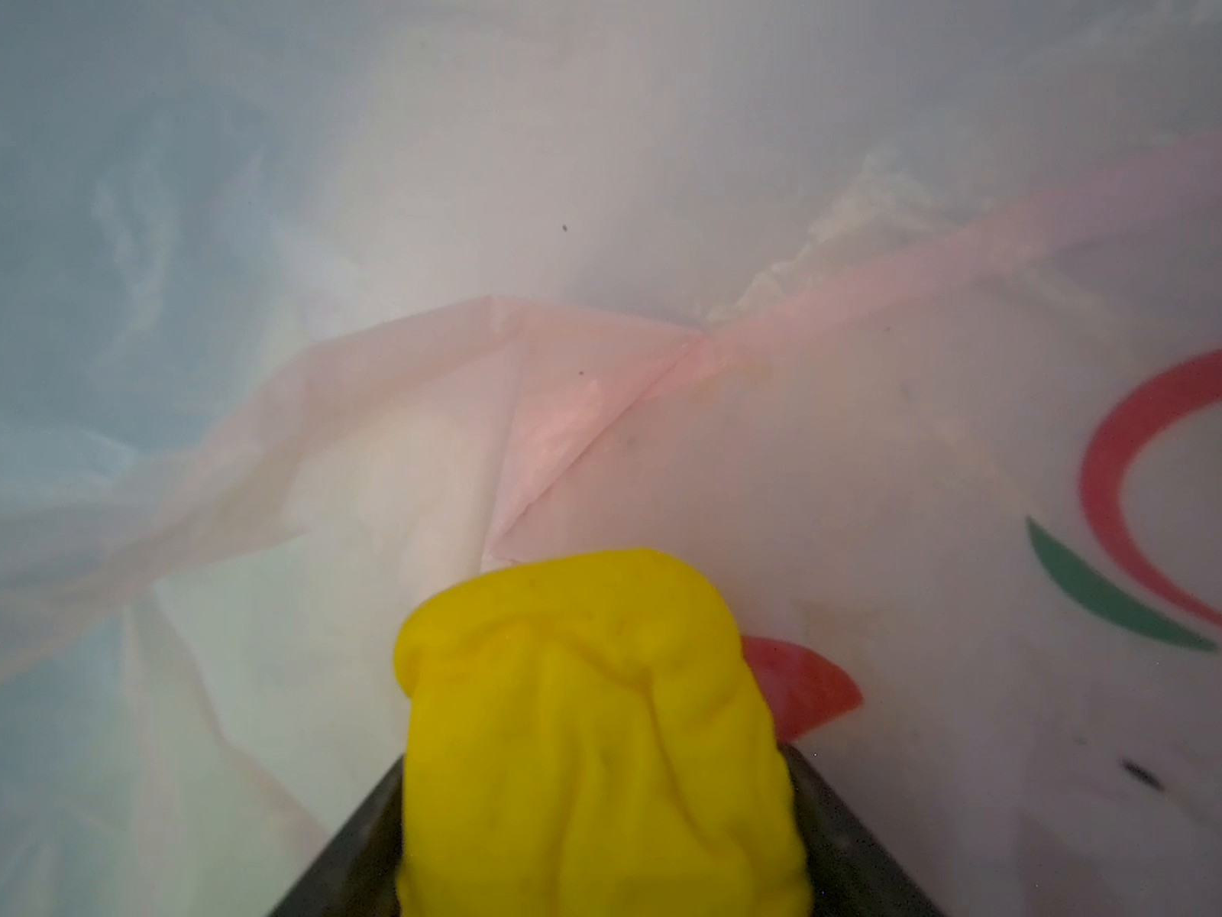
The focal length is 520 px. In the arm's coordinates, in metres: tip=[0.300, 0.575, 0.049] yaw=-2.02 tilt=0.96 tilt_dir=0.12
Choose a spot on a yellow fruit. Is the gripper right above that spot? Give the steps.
Yellow fruit: pixel (599, 716)
Spot straight below the gripper: (585, 774)
Gap right in the picture ≈ 0.015 m
Gap up in the picture ≈ 0.012 m
Picture right, in the arm's axes = (cos(yaw), sin(yaw)) = (cos(-2.02), sin(-2.02)) = (-0.434, -0.901)
Picture up, in the arm's axes = (-sin(yaw), cos(yaw)) = (0.901, -0.434)
Move = gap right × picture right + gap up × picture up = 0.015 × (-0.434, -0.901) + 0.012 × (0.901, -0.434) = (0.004, -0.019) m
Target = tip + move = (0.300, 0.575) + (0.004, -0.019) = (0.304, 0.556) m
Length of the move = √(0.004² + (-0.019)²) = 0.019 m
Lined up (within 0.02 m)? 0.019 < 0.02, so yes
